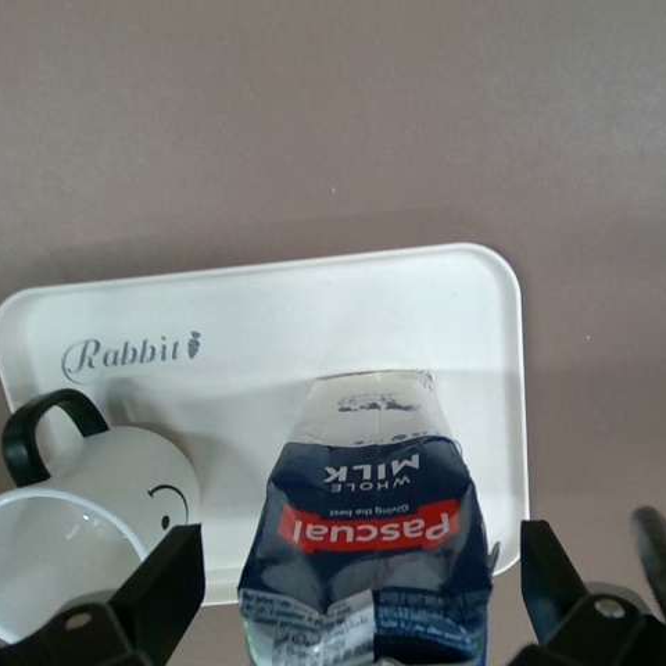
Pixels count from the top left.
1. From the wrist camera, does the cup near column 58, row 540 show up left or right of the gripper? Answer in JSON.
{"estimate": "left"}
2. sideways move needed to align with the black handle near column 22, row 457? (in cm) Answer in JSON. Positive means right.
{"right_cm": -17.1}
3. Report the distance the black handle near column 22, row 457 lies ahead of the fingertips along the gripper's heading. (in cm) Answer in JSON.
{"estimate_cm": 9.7}
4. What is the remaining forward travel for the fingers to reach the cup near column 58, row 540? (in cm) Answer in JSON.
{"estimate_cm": 13.8}
